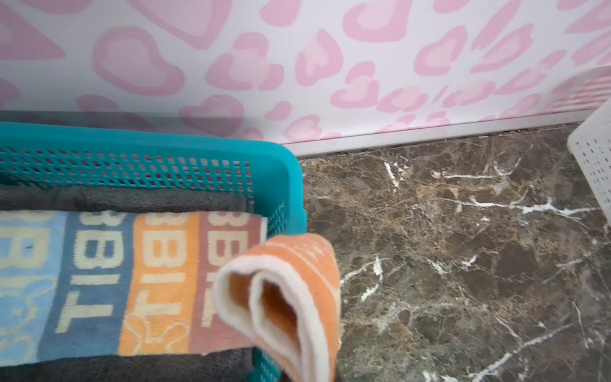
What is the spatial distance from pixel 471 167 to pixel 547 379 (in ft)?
0.906

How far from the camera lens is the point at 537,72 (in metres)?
0.365

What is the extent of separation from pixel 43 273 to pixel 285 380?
0.282 metres

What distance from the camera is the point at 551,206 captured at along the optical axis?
395mm

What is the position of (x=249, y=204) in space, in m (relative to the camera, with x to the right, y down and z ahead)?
(-0.067, 0.016, 0.308)

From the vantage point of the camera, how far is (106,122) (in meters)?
0.287

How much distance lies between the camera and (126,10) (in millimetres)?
197

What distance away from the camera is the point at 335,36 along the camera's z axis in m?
0.251

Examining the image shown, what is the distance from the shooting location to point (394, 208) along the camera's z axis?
0.363m

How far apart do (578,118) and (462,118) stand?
0.219 metres

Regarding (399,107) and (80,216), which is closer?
(80,216)

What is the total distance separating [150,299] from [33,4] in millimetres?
229

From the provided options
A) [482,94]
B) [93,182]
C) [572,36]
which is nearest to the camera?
[93,182]

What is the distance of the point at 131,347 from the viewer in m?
0.231

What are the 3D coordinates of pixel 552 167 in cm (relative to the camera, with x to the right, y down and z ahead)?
(40.6, -3.5, 41.9)

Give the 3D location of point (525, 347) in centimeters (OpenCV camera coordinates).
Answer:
(28.6, 19.0, 32.0)

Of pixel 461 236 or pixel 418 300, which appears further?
pixel 461 236

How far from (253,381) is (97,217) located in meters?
0.219

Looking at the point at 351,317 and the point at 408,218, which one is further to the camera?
the point at 408,218

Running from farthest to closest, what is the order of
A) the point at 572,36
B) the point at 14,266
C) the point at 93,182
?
the point at 572,36 → the point at 93,182 → the point at 14,266

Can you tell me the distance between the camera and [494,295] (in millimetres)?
338

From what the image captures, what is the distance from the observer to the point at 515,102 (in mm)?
425

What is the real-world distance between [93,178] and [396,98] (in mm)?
372
